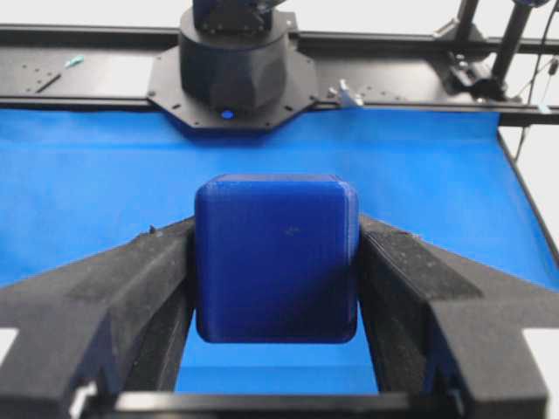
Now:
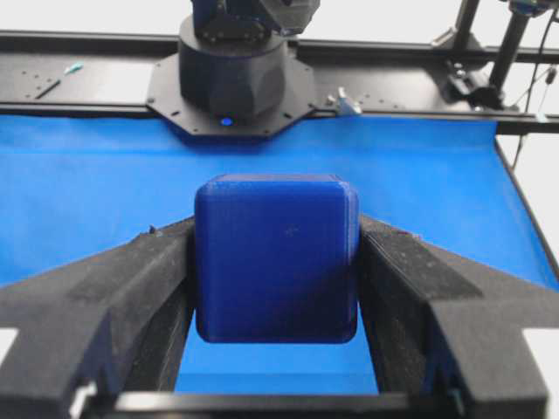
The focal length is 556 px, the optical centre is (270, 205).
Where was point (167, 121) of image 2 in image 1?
[168, 114]
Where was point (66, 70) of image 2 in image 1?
[67, 63]
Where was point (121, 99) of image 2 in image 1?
[122, 93]
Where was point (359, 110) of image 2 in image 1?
[361, 102]
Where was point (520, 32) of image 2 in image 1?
[522, 23]
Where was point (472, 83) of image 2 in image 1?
[475, 74]
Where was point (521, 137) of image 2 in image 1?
[523, 129]
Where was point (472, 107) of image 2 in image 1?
[475, 99]
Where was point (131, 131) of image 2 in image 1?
[132, 124]
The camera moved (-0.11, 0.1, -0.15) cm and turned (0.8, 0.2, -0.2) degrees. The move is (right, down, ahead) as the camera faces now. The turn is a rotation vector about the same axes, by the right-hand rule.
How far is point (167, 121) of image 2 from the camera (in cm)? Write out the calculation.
Match in image 1: (168, 114)
Lens distortion: small
With the camera's turn undone = (168, 114) rotated by (-0.8, -0.2, 0.2) degrees = (167, 122)
Parallax in y = 122 - 121 = 1 px, too small to triangulate
Depth ≈ 62.7 cm
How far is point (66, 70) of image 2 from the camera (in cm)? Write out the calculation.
Match in image 1: (67, 63)
Lens distortion: small
With the camera's turn undone = (67, 63) rotated by (-0.8, -0.2, 0.2) degrees = (66, 70)
Parallax in x = 66 - 66 = 0 px, too small to triangulate
Depth ≈ 71.3 cm
